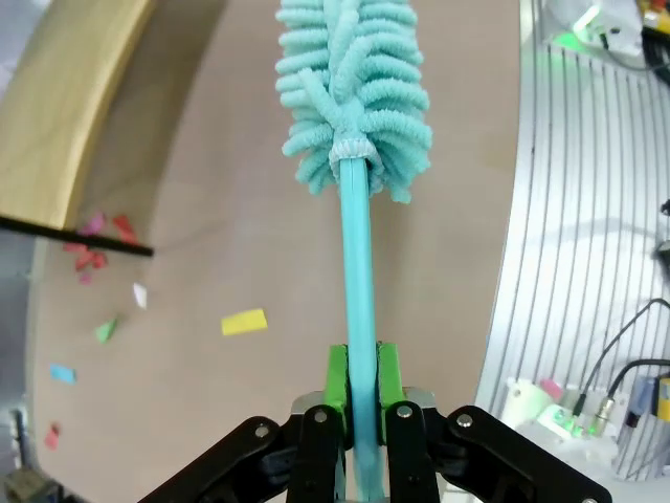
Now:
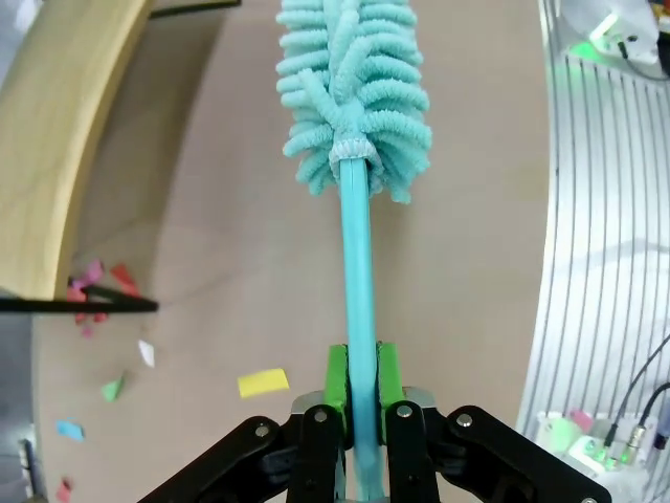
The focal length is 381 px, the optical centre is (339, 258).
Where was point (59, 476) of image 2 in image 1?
[48, 422]
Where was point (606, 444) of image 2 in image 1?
[575, 414]
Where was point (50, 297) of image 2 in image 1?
[60, 226]
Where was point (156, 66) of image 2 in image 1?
[163, 41]
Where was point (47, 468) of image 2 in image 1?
[38, 415]
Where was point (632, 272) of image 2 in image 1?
[605, 250]
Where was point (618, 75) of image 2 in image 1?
[599, 65]
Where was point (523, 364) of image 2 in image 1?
[486, 316]
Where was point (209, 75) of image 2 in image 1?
[211, 50]
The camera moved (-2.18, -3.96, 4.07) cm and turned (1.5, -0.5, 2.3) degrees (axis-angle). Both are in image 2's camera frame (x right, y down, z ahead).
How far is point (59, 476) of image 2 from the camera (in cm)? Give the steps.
In image 1: (48, 422)
Lens distortion: too large to triangulate
Depth by eye: about 37.7 cm
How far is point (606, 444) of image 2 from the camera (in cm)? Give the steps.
In image 1: (575, 414)
Lens distortion: too large to triangulate
Depth by eye: about 39.4 cm
